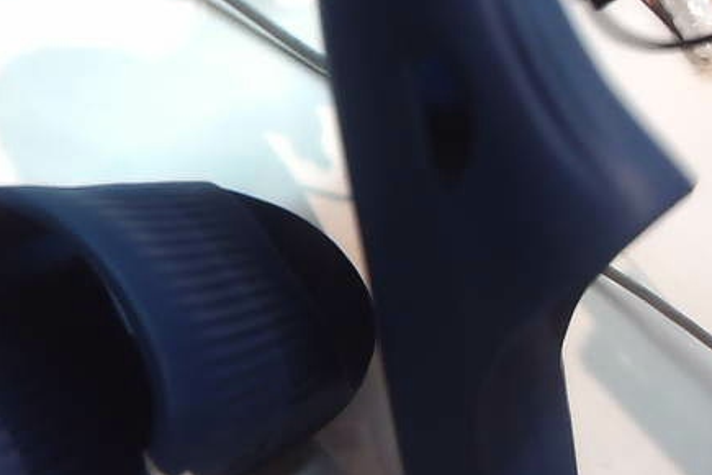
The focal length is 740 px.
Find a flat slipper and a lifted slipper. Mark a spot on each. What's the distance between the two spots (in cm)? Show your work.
Flat slipper: at (5, 369), depth ≈ 22.0 cm
Lifted slipper: at (460, 207), depth ≈ 19.3 cm
Difference in the image plane ≈ 13.7 cm
Depth difference = 22.0 − 19.3 = 2.7 cm
Straight-line distance = √(difference in the image plane² + depth difference²) = √(13.7² + 2.7²) = 14.0 cm
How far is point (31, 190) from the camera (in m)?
0.20
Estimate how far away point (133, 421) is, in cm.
23.3
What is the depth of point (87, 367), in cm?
23.6
